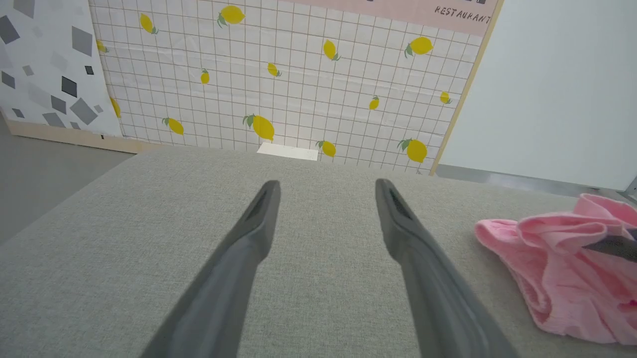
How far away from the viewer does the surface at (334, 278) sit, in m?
0.230
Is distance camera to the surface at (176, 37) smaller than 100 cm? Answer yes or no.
yes
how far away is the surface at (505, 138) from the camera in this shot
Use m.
1.052
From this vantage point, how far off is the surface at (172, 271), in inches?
8.6
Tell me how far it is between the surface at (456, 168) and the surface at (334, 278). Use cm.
112.2
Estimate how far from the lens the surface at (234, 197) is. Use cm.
32.1
